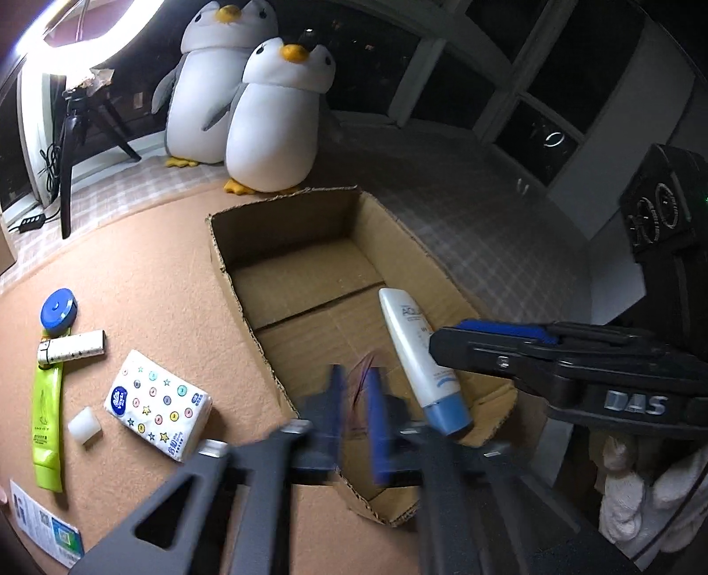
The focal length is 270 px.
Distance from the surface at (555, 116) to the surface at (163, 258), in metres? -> 1.53 metres
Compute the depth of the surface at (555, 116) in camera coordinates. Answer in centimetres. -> 80 centimetres
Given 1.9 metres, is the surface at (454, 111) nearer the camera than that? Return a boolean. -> true
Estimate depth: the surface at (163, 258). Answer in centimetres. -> 23 centimetres
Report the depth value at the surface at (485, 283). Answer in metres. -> 0.37 metres
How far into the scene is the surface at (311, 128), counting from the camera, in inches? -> 11 inches
